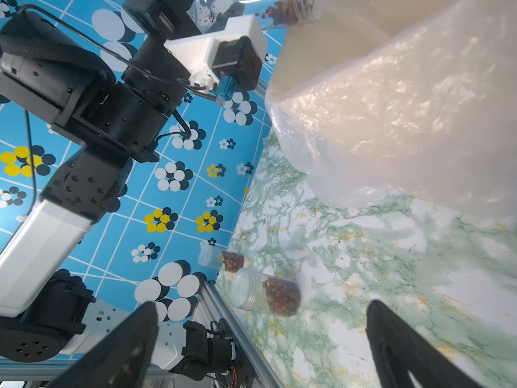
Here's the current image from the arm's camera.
Relative to the jaws and in their own frame, the plastic-lined bin at (x=404, y=117) is 7.2 cm right, 7.0 cm up and 4.9 cm forward.
